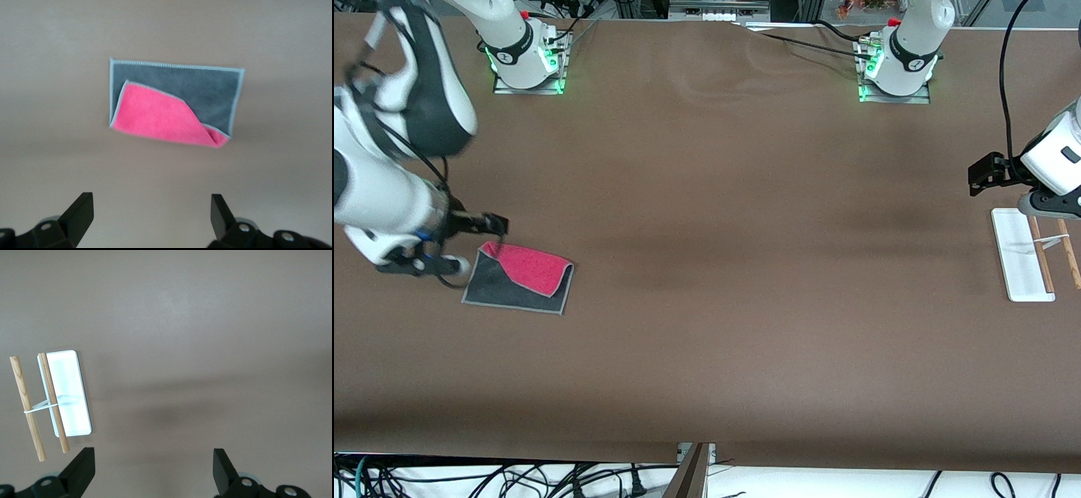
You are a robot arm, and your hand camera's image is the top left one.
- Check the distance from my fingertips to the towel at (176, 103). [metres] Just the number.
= 0.238
